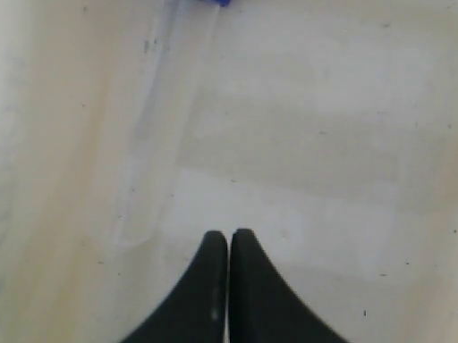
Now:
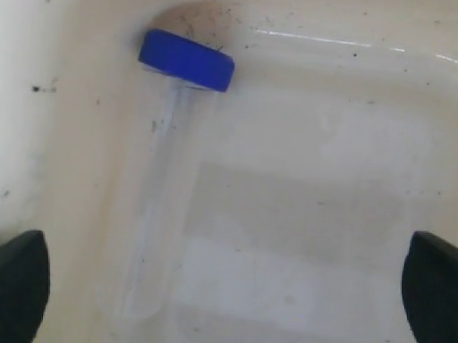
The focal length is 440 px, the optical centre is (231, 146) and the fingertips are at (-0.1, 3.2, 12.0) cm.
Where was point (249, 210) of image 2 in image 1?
[246, 139]
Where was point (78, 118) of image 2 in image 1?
[63, 24]
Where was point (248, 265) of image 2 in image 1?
[241, 196]
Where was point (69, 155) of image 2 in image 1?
[54, 66]
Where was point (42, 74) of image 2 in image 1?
out of view
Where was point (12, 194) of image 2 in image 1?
out of view
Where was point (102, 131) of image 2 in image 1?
[90, 44]
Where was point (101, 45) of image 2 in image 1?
out of view
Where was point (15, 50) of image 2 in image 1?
out of view
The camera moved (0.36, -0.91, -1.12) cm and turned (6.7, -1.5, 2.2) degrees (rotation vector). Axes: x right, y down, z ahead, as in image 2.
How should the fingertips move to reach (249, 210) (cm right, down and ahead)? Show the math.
Match in image 1: (246, 139)
Lens distortion: small
Without the rotation = (246, 139) rotated by (-6.7, 1.5, -2.2) degrees = (258, 190)
Parallax in y = 190 - 210 = -20 px
Pixels from centre = 190 - 146 = 44 px
Depth = (focal length * move down - pixels from centre * move ahead) / parallax = (440 * (-0.91) - 44 * (-1.12)) / (-20) = (-400.4 - (-49.28)) / (-20) = -351.12 / (-20) = 17.6 cm
Right of the camera = (x - centre x) * depth / focal length = (249 - 231) * 17.6 / 440 = 0.7 cm
Down from the camera = (y - centre y) * depth / focal length = (210 - 146) * 17.6 / 440 = 2.6 cm
From the fingertips = (right, down, depth) - fingertips = (0.7, 2.6, 17.6) - (-0.1, 3.2, 12.0) = (0.8, -0.6, 5.6) cm
Between the fingers? no
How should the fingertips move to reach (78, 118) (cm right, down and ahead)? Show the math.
Match in image 1: (63, 24)
Lens distortion: small
Without the rotation = (63, 24) rotated by (-6.7, 1.5, -2.2) degrees = (76, 85)
Parallax in y = 85 - 118 = -33 px
Pixels from centre = 85 - 146 = -61 px
Depth = (focal length * move down - pixels from centre * move ahead) / parallax = (440 * (-0.91) - (-61) * (-1.12)) / (-33) = (-400.4 - 68.32) / (-33) = -468.72 / (-33) = 14.2 cm
Right of the camera = (x - centre x) * depth / focal length = (78 - 231) * 14.2 / 440 = -4.9 cm
Down from the camera = (y - centre y) * depth / focal length = (118 - 146) * 14.2 / 440 = -0.9 cm
From the fingertips = (right, down, depth) - fingertips = (-4.9, -0.9, 14.2) - (-0.1, 3.2, 12.0) = (-4.8, -4.1, 2.2) cm
Between the fingers? no
